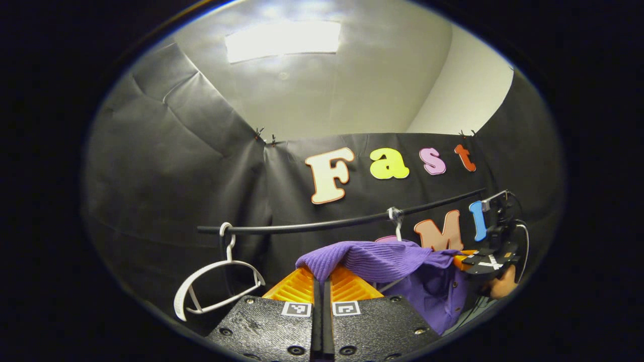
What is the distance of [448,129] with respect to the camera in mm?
1308

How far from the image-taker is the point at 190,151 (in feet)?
1.186

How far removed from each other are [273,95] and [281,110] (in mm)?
266

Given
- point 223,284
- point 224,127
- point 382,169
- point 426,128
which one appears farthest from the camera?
point 426,128

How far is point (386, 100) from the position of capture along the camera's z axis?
169.6 centimetres

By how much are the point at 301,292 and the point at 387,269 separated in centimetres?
7.4

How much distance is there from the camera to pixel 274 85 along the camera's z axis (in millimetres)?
1425

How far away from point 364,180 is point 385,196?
0.139 m

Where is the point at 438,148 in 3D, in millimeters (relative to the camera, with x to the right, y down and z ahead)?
(814, -275, 873)

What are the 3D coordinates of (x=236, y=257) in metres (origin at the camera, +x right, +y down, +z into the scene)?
(-0.280, 0.278, 0.419)

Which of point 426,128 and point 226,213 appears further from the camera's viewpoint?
point 426,128

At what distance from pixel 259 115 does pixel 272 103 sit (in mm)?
277

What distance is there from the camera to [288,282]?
0.090m

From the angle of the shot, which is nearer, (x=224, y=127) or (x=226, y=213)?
(x=226, y=213)

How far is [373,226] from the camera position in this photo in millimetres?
645

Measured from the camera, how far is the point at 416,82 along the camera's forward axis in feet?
4.440

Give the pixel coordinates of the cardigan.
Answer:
[382, 259]

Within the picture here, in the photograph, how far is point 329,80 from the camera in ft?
4.726
